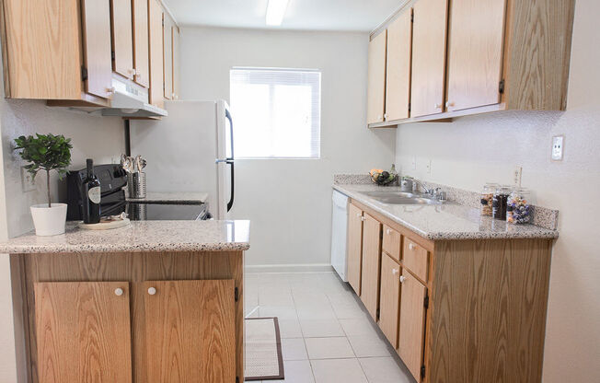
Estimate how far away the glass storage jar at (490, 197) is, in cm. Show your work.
Edges: (491, 182), (485, 215)
True size ≈ 18.7 cm
Size in pixels = sqrt((491 - 485)^2 + (215 - 182)^2) = 34 px
Focal length ≈ 410 px
Distance from the camera = focal length * true size / size in pixels = 410 * 18.7 / 34 = 225.5 cm
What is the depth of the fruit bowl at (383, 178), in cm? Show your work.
Edges: (369, 174), (398, 177)
True size ≈ 27.4 cm
Size in pixels = sqrt((398 - 369)^2 + (177 - 174)^2) = 29 px
Distance from the camera = focal length * true size / size in pixels = 410 * 27.4 / 29 = 387.4 cm
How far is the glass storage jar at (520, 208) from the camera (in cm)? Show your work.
Edges: (519, 188), (519, 224)
True size ≈ 18.2 cm
Size in pixels = 224 - 188 = 36 px
Distance from the camera = focal length * true size / size in pixels = 410 * 18.2 / 36 = 207.3 cm
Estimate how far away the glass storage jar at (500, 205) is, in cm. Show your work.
Edges: (504, 185), (497, 219)
True size ≈ 18.1 cm
Size in pixels = sqrt((504 - 497)^2 + (219 - 185)^2) = 35 px
Distance from the camera = focal length * true size / size in pixels = 410 * 18.1 / 35 = 212.0 cm
